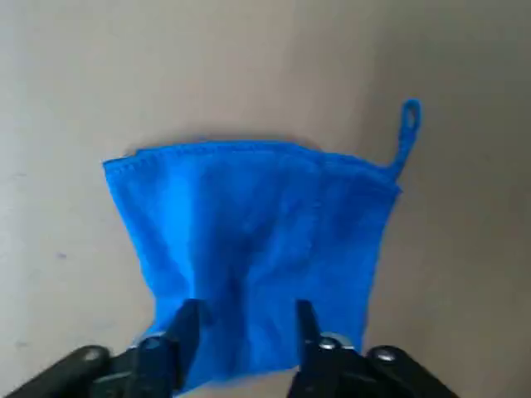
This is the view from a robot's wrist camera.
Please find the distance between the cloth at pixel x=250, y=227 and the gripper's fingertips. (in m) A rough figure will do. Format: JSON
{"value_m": 0.04}
